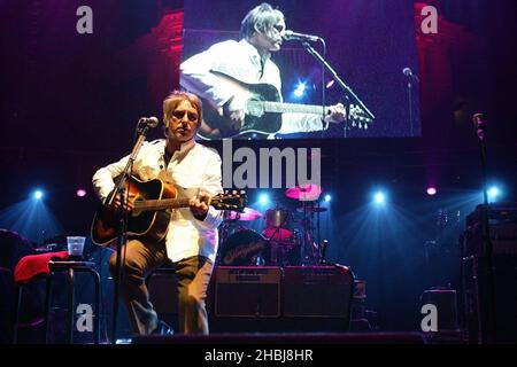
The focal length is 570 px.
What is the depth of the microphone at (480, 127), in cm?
436.7
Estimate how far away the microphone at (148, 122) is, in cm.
387.4
